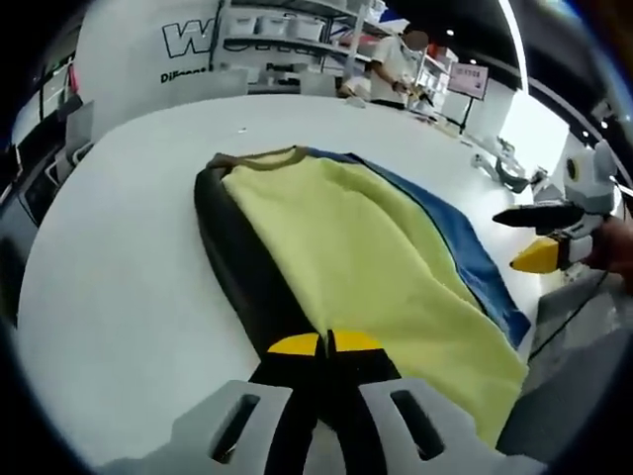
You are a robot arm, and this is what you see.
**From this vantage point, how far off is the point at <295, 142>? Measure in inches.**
Approx. 14.2 in.

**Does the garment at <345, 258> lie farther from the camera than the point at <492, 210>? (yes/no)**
No.

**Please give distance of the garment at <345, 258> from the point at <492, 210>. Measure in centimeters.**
Approx. 40.1 cm.

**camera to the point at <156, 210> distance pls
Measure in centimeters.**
Approx. 18.0 cm.

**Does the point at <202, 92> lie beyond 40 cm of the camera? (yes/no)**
Yes.

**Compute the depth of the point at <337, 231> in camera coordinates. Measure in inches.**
Approx. 7.3 in.

